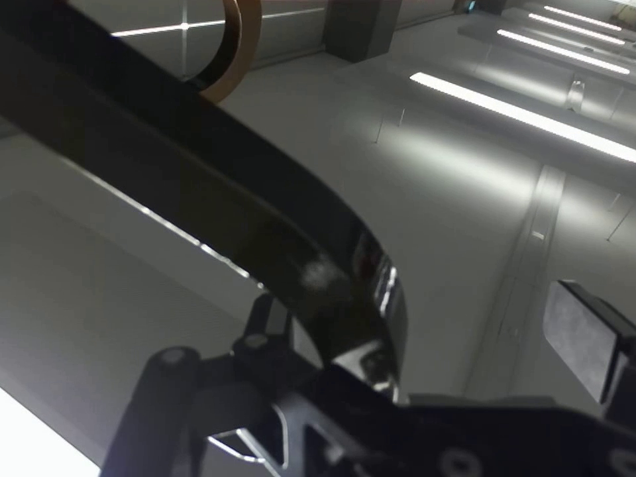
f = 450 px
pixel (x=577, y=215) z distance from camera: 2835 millimeters
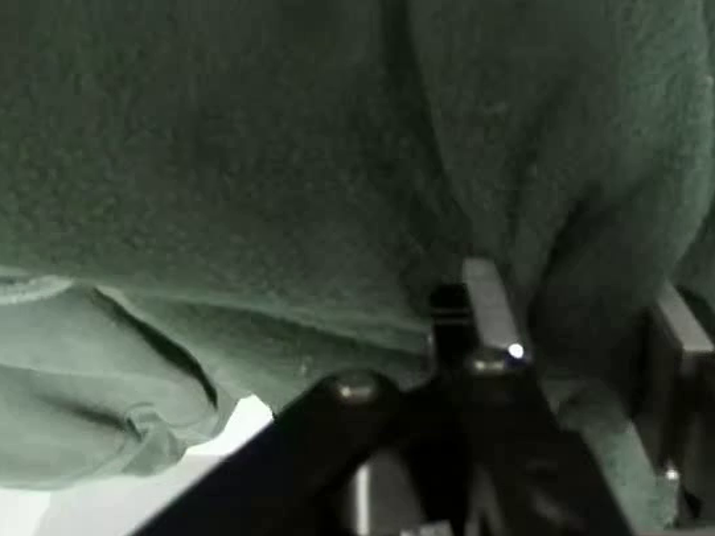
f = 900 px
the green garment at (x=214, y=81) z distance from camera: 159 millimeters
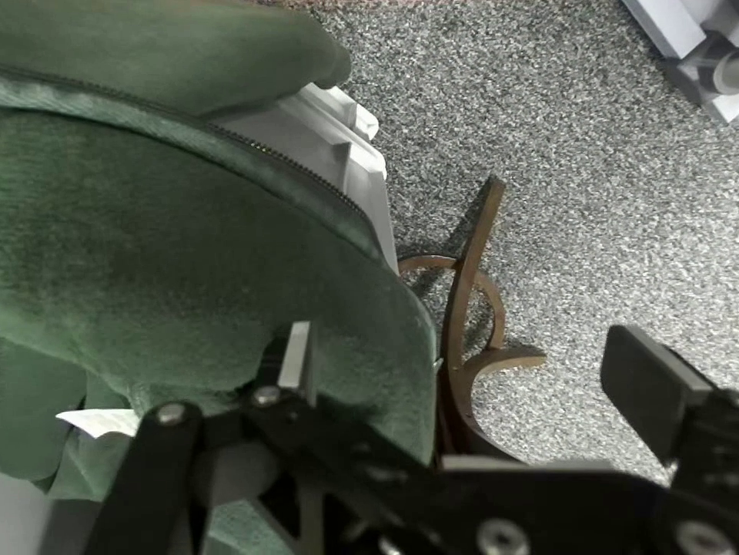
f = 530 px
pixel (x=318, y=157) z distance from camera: 450 millimeters
